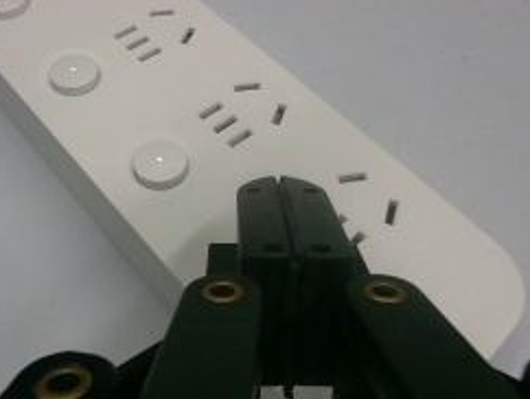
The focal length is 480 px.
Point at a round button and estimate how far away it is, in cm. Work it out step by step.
Position in the image: (160, 158)
Edges: (132, 165), (187, 165)
Span in the image = 187 - 132 = 55 px
Real span: about 1.4 cm
Depth = focal length * real span / span in the image = 480 * 1.4 / 55 = 12.2 cm
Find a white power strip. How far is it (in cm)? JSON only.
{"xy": [163, 115], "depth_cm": 13.5}
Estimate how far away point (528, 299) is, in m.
0.146
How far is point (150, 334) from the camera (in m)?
0.137
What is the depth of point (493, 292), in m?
0.113
